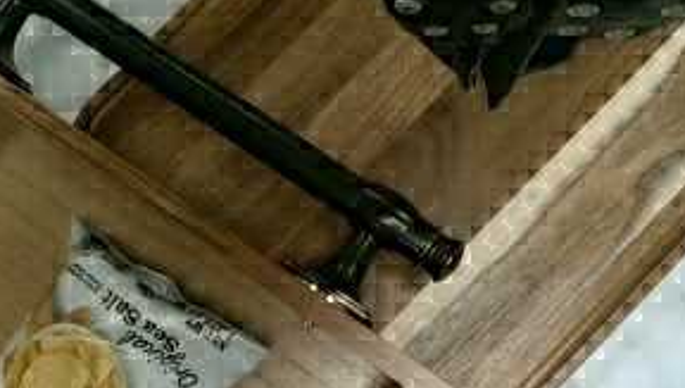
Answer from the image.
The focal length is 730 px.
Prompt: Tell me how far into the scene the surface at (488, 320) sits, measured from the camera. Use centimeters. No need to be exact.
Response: 41

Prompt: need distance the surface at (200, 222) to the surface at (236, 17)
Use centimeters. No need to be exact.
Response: 17

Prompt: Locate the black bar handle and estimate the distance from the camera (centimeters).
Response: (215, 101), 37 centimetres

